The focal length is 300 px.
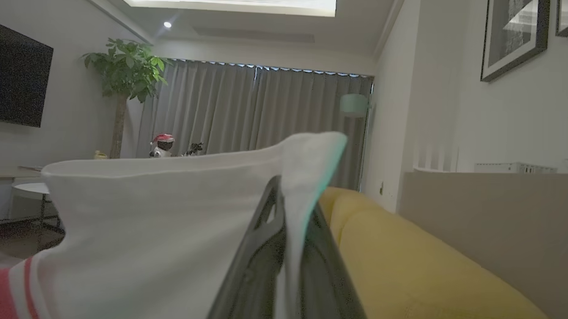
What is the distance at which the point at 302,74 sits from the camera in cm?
392.4

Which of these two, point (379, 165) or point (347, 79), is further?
point (347, 79)

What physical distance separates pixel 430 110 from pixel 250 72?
274.2 centimetres

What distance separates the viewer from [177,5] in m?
3.287

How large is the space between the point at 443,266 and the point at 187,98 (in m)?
4.013

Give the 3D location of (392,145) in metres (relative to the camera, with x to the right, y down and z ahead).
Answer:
(0.751, -0.095, 2.082)

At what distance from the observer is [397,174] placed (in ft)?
5.941

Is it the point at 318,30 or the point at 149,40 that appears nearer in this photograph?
the point at 318,30

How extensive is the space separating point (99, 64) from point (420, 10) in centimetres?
309.9

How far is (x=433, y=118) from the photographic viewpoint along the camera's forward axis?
1.753 meters

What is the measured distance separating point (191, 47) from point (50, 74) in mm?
1771

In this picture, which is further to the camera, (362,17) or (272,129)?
(272,129)

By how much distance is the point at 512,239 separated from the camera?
648 millimetres

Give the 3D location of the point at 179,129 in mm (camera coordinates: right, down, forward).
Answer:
(-1413, -409, 4070)

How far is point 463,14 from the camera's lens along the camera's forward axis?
176.6 centimetres

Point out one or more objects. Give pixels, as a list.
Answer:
- white sleeve (156, 233)

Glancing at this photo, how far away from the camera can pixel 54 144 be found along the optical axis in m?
2.857

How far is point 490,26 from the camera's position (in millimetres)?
1402
